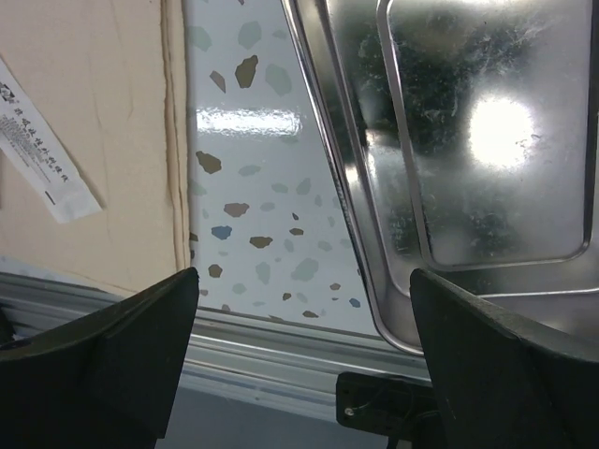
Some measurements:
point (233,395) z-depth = 398 mm
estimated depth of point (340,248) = 264 mm
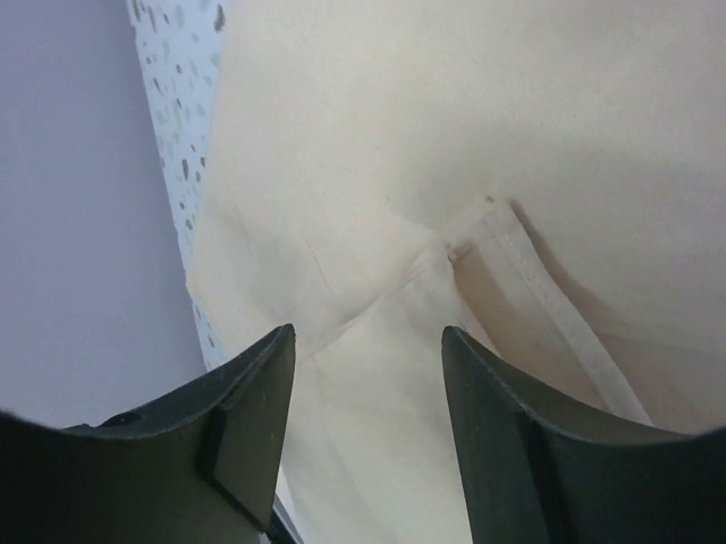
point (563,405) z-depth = 80 mm
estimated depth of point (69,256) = 503 mm
